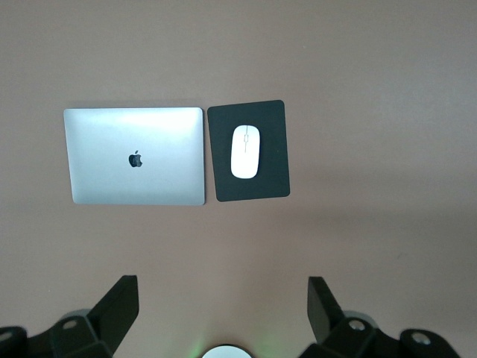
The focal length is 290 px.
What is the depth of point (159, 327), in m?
0.713
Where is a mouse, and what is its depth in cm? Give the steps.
Pixel: (246, 138)
Edges: (243, 178), (247, 125)
Size in pixels = √((247 − 243)² + (178 − 125)²) = 53 px
Actual size ≈ 11.4 cm
Distance = focal length × actual size ÷ size in pixels = 290 × 11.4 ÷ 53 = 62.4 cm
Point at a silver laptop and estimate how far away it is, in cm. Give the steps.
Pixel: (133, 156)
Edges: (68, 157), (203, 156)
Size in pixels = √((203 − 68)² + (157 − 156)²) = 135 px
Actual size ≈ 30.4 cm
Distance = focal length × actual size ÷ size in pixels = 290 × 30.4 ÷ 135 = 65.3 cm
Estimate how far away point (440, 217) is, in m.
0.638
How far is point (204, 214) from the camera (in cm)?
65.8
